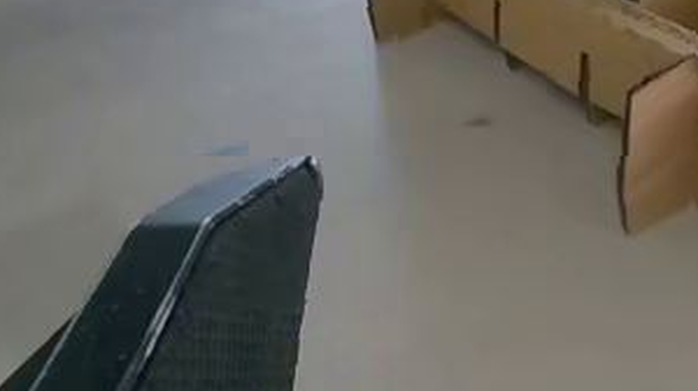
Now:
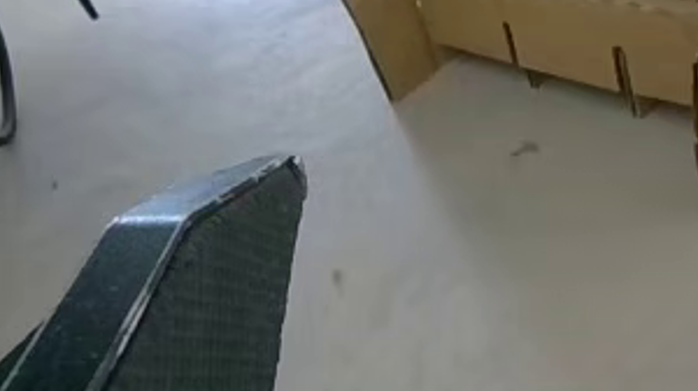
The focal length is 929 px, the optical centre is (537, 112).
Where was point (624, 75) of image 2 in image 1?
[585, 81]
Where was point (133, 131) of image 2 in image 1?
[145, 4]
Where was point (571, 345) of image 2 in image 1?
[443, 309]
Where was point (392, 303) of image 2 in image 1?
hidden
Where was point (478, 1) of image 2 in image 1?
out of view
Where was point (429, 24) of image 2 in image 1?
out of view
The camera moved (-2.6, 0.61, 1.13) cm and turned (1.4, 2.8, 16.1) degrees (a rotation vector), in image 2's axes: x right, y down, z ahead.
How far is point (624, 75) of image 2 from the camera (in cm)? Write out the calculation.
Same point in image 1: (585, 81)
Lens distortion: small
With the camera's turn undone = (585, 81) rotated by (-1.4, -2.8, -16.1) degrees = (533, 98)
Parallax in x = 533 − 624 = -91 px
Pixels from centre = 533 − 537 = -4 px
Depth = (focal length × move right − pixels from centre × move ahead) / parallax = (929 × (-2.6) − (-4) × 1.13) / (-91) = (-2415.4 − (-4.52)) / (-91) = -2410.88 / (-91) = 26.5 cm
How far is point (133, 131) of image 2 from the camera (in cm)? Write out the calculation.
Same point in image 1: (145, 4)
Lens distortion: small
With the camera's turn undone = (145, 4) rotated by (-1.4, -2.8, -16.1) degrees = (79, 146)
Parallax in x = 79 − 133 = -54 px
Pixels from centre = 79 − 537 = -458 px
Depth = (focal length × move right − pixels from centre × move ahead) / parallax = (929 × (-2.6) − (-458) × 1.13) / (-54) = (-2415.4 − (-517.54)) / (-54) = -1897.86 / (-54) = 35.1 cm
